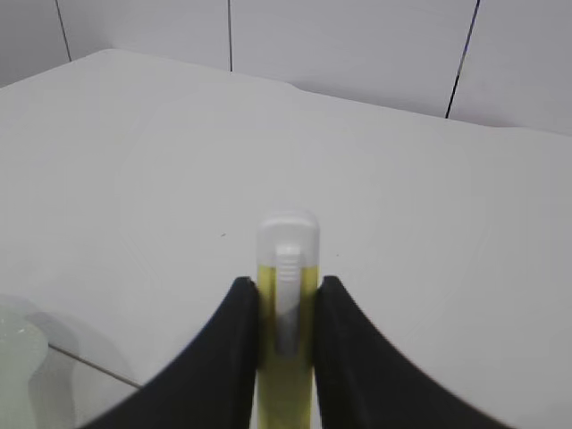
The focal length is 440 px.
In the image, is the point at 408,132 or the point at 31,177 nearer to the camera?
the point at 31,177

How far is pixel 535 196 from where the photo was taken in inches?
20.68

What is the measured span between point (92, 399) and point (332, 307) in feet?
0.901

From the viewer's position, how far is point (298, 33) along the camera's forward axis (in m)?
0.762

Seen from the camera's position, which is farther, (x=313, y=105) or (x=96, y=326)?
(x=313, y=105)

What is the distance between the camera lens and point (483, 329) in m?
0.361

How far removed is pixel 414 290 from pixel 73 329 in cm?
28.6

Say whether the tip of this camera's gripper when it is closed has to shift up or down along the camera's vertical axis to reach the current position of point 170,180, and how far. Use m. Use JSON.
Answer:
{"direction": "up", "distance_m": 0.045}

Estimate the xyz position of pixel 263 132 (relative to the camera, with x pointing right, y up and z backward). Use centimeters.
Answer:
(-3.6, 9.4, -64.1)

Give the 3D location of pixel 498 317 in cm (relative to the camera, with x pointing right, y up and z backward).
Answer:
(17.7, -10.1, -37.1)

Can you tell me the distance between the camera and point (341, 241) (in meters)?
0.446

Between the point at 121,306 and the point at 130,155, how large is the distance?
26.2 cm

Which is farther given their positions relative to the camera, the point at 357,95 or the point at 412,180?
the point at 357,95

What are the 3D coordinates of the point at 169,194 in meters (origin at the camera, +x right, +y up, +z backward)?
(-0.136, 0.003, -0.504)

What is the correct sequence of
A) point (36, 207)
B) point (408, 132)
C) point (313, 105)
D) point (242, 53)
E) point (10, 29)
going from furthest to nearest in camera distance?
point (10, 29) > point (242, 53) > point (313, 105) > point (408, 132) > point (36, 207)

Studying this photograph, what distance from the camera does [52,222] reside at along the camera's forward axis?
45.5cm

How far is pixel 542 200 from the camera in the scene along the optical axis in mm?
519

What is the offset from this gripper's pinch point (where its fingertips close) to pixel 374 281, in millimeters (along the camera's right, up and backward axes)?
(80, -52, -279)

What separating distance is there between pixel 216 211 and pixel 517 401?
1.053 feet

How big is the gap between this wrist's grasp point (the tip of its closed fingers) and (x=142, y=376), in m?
0.244

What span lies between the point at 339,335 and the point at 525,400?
0.975ft

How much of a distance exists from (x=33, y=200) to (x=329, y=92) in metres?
0.508

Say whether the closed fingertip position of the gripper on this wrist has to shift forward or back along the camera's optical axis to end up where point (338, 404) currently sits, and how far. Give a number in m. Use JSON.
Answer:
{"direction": "back", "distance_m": 0.041}

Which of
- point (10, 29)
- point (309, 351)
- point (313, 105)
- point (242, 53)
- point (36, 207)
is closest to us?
point (309, 351)

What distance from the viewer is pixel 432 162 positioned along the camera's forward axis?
23.06 inches

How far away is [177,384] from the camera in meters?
0.070

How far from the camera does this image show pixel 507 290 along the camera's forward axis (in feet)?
1.306
